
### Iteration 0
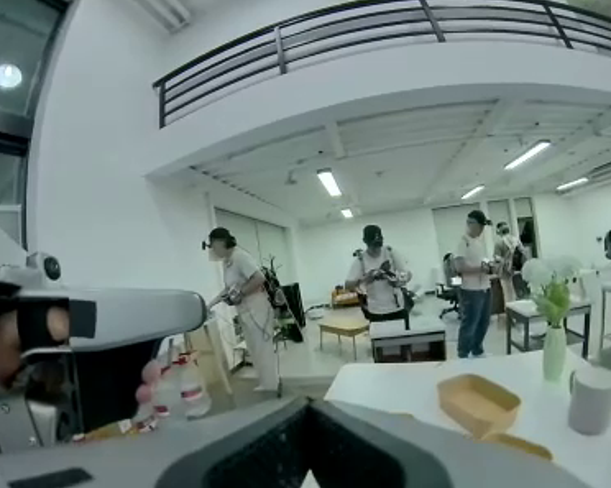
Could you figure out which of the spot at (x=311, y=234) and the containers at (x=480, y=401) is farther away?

the spot at (x=311, y=234)


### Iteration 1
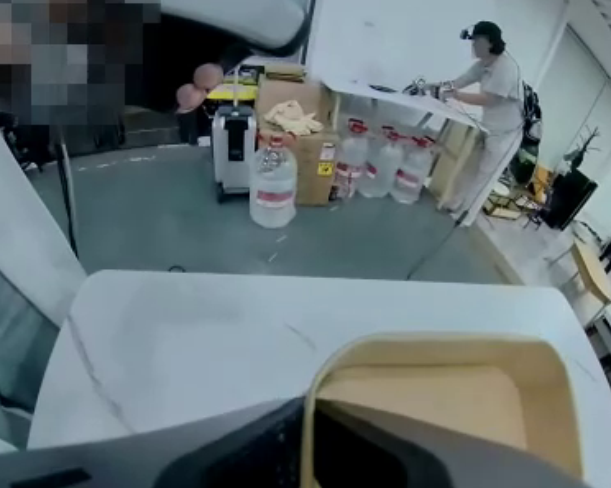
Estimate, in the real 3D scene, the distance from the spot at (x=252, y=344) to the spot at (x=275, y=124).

approximately 4.6 feet

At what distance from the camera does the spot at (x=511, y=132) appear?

approximately 4.5 feet

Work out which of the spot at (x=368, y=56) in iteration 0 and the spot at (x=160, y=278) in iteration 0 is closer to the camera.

the spot at (x=368, y=56) in iteration 0

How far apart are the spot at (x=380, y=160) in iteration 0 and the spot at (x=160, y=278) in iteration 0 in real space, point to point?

approximately 11.1 feet

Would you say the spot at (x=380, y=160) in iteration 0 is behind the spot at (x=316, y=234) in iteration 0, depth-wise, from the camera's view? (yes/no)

no

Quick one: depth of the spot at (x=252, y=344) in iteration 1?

approximately 0.6 feet

